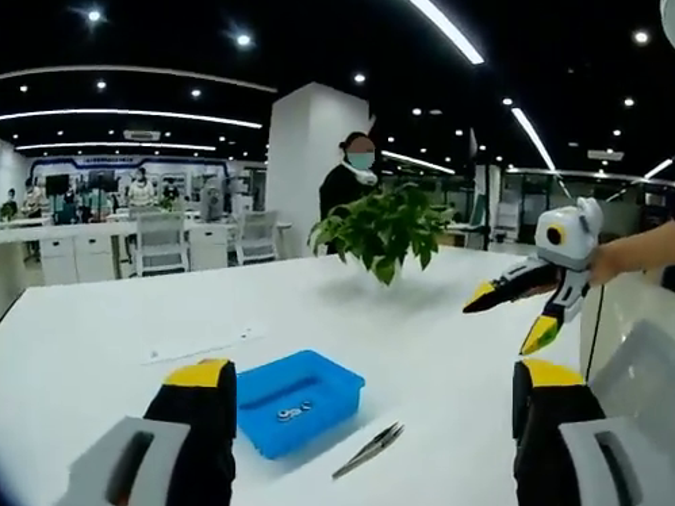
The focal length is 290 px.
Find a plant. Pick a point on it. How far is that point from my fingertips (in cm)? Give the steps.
Where the fingertips would meet: pixel (380, 370), depth ≈ 11.6 cm
Plant: pixel (388, 222), depth ≈ 74.3 cm
Forward = object depth - fingertip depth = 74.3 - 11.6 = 62.7 cm
Right of the fingertips ≈ 3.8 cm
Down from the fingertips ≈ -9.4 cm
Straight-line distance = sqrt(forward^2 + right^2 + down^2) = sqrt(62.7^2 + 3.8^2 + (-9.4)^2) = 63.5 cm
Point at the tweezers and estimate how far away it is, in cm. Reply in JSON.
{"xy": [388, 434], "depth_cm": 29.5}
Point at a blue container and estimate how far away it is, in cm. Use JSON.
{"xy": [302, 394], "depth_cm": 36.4}
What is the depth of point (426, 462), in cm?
24.7
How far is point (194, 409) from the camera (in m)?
0.063
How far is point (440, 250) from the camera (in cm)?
178.0
